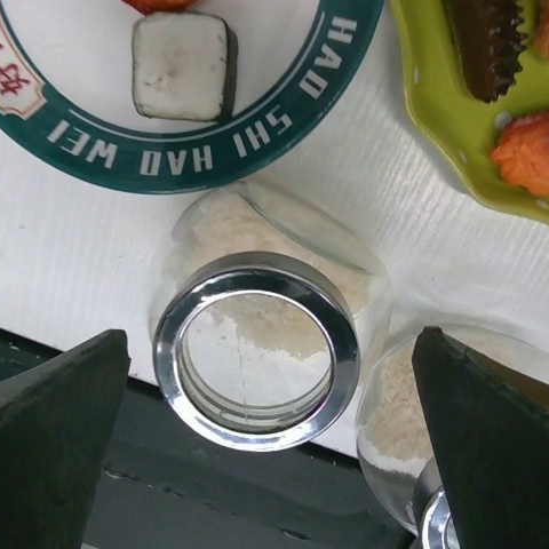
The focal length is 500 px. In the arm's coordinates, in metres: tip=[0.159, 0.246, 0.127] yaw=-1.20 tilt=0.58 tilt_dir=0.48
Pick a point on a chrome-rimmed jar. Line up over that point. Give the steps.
Chrome-rimmed jar: pixel (270, 246)
Where the gripper would land: (274, 321)
Offset right in the picture ≈ -0.002 m
Offset up in the picture ≈ 0.021 m
Picture right, in the arm's axes = (cos(yaw), sin(yaw)) = (cos(-1.20), sin(-1.20)) = (0.362, -0.932)
Picture up, in the arm's axes = (-sin(yaw), cos(yaw)) = (0.932, 0.362)
Move = offset right · picture right + offset up · picture up = -0.002 · (0.362, -0.932) + 0.021 · (0.932, 0.362) = (0.019, 0.009) m
Target = tip + move = (0.159, 0.246) + (0.019, 0.009) = (0.178, 0.255) m
Distance to move = √(0.019² + 0.009²) = 0.021 m
Lined up before moving (within 0.02 m)? 0.021 ≥ 0.02, so no
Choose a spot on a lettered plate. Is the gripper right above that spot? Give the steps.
Lettered plate: pixel (167, 160)
Where the gripper would land: (274, 321)
Offset right in the picture ≈ -0.056 m
Offset up in the picture ≈ 0.046 m
Picture right, in the arm's axes = (cos(yaw), sin(yaw)) = (cos(-1.20), sin(-1.20)) = (0.362, -0.932)
Picture up, in the arm's axes = (-sin(yaw), cos(yaw)) = (0.932, 0.362)
Move = offset right · picture right + offset up · picture up = -0.056 · (0.362, -0.932) + 0.046 · (0.932, 0.362) = (0.023, 0.069) m
Target = tip + move = (0.159, 0.246) + (0.023, 0.069) = (0.182, 0.315) m
Distance to move = √(0.023² + 0.069²) = 0.073 m
Lined up (within 0.02 m)? 0.073 ≥ 0.02, so no
